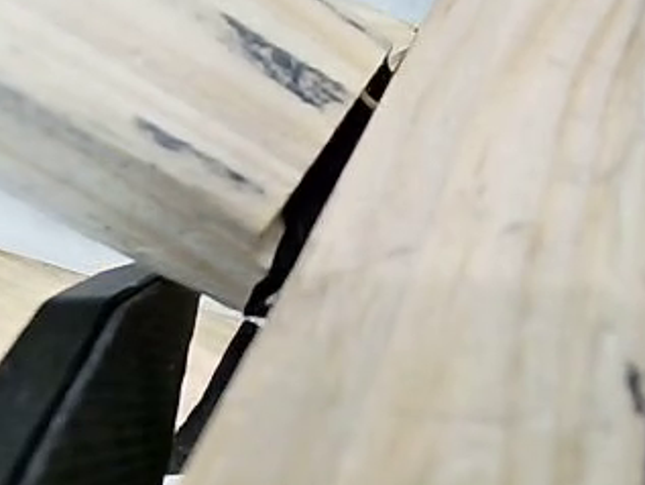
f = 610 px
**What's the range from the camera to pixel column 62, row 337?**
I'd say 6.6 cm.

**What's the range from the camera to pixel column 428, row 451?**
I'd say 4.7 cm.

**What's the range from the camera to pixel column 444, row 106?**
I'd say 6.3 cm.

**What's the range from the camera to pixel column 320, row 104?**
I'd say 6.3 cm.

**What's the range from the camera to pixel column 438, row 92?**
I'd say 6.4 cm.

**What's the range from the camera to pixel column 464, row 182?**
I'd say 5.8 cm.

